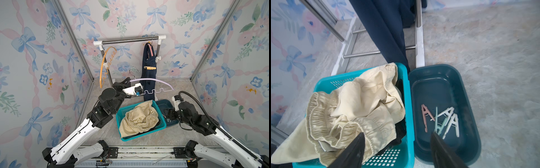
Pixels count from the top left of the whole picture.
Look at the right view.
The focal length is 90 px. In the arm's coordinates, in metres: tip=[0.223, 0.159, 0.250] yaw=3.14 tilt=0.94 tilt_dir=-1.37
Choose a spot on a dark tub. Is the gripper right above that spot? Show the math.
Dark tub: at (438, 81)
Spot straight below the gripper: (419, 134)
Gap right in the picture ≈ 0.084 m
Gap up in the picture ≈ 0.164 m
Picture right, in the arm's axes = (cos(yaw), sin(yaw)) = (cos(3.14), sin(3.14)) = (-1.000, 0.002)
Picture up, in the arm's axes = (-sin(yaw), cos(yaw)) = (-0.002, -1.000)
Move = gap right * picture right + gap up * picture up = 0.084 * (-1.000, 0.002) + 0.164 * (-0.002, -1.000) = (-0.084, -0.164) m
New position = tip + move = (0.223, 0.159) + (-0.084, -0.164) = (0.139, -0.005) m
Length of the move = sqrt((-0.084)^2 + (-0.164)^2) = 0.184 m
Lined up (within 0.02 m)? 0.184 >= 0.02, so no
